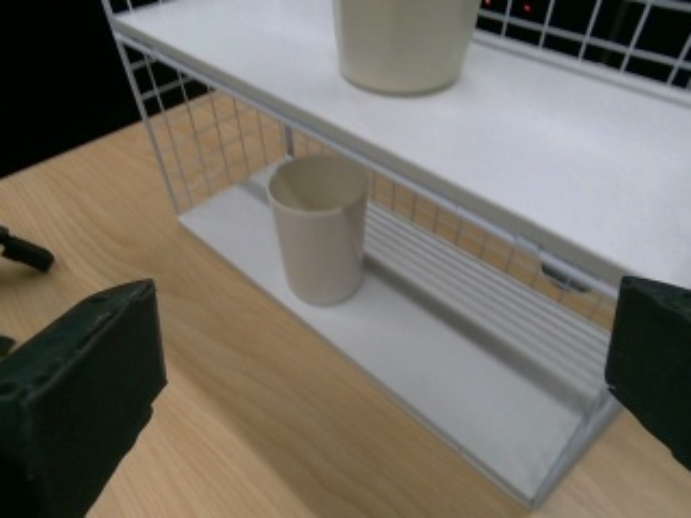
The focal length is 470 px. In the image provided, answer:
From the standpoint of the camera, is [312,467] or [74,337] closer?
[74,337]

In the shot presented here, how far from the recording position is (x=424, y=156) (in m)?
0.213

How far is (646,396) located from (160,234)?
0.462 meters

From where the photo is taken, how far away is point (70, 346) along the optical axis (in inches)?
2.52

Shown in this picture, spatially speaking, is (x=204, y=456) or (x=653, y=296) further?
(x=204, y=456)

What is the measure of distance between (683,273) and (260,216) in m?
0.367

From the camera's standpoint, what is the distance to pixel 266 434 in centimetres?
32.7

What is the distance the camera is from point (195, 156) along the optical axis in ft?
1.875

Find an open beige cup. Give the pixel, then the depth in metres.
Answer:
(320, 227), 0.318 metres

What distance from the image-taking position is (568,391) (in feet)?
1.084

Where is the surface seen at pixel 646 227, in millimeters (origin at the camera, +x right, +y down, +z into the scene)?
(117, -12, 181)

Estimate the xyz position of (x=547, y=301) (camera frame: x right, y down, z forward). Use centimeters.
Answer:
(16.6, 3.5, 38.7)

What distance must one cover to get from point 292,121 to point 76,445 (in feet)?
0.714

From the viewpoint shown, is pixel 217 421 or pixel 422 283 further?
pixel 422 283

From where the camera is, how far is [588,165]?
0.688ft

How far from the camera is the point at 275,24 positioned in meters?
0.323

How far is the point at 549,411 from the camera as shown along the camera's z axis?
0.320 meters

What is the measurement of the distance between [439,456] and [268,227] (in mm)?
255
